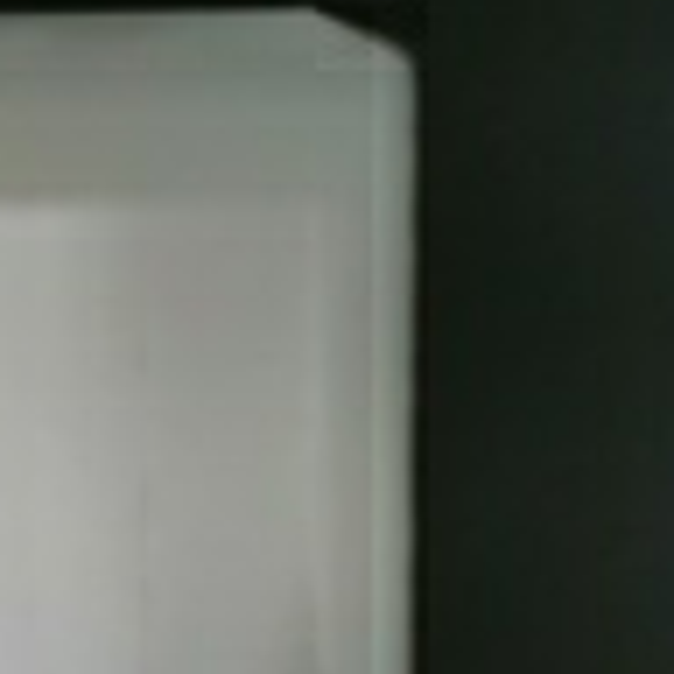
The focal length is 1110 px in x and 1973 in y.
The scene depth at the spot at pixel (501, 487) is nineteen centimetres.
The straight-line distance between the spot at pixel (635, 143) and the spot at pixel (143, 3) is eight centimetres.
In camera coordinates, the spot at pixel (516, 572) has a depth of nineteen centimetres.
